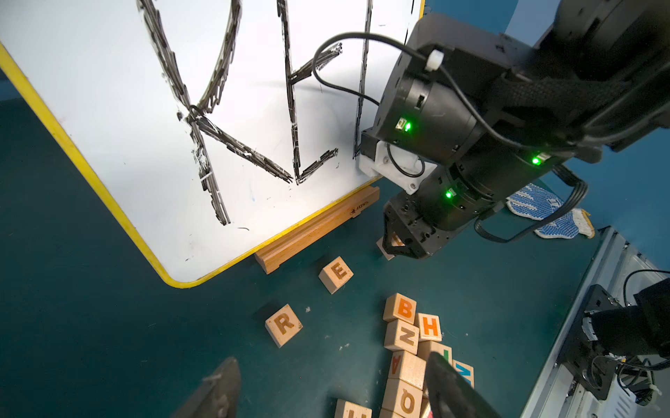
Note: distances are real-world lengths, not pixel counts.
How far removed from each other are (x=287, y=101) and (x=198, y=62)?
0.070 m

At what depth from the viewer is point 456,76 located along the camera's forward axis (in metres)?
0.139

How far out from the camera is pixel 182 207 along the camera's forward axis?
0.610 ft

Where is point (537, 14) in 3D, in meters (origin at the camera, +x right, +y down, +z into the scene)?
(0.392, -0.370, 0.446)

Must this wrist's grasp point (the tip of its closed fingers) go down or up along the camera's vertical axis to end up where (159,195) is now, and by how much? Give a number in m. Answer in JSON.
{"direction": "up", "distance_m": 0.068}

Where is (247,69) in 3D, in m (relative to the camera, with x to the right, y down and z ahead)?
(-0.062, -0.105, 0.173)

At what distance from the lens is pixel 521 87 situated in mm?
127

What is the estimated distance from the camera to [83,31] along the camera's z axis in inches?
4.67

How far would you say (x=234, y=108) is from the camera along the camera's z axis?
17.9 centimetres

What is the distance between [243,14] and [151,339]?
0.283m

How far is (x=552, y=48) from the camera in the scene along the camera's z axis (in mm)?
144

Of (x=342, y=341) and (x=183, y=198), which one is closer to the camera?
(x=183, y=198)

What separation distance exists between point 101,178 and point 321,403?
0.267 metres

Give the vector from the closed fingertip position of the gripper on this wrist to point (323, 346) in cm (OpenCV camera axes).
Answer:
(-0.9, 8.6, 18.0)

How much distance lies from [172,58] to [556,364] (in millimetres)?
558

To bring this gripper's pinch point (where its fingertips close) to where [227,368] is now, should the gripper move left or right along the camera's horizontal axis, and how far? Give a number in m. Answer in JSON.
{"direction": "left", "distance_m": 0.038}

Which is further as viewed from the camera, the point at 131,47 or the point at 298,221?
the point at 298,221

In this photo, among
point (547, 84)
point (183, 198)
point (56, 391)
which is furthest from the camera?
point (56, 391)

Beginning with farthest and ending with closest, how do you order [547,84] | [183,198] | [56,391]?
[56,391] > [183,198] > [547,84]

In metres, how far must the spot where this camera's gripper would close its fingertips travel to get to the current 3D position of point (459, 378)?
0.046

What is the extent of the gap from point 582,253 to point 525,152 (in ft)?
1.683

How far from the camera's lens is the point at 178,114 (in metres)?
0.158

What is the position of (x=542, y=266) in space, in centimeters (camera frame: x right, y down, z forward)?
(38.4, 7.7, 42.5)

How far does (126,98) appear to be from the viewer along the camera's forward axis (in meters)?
0.139

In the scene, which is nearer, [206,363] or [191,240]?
[191,240]

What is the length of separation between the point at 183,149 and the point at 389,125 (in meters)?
0.147

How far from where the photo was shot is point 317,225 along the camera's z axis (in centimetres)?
28.0
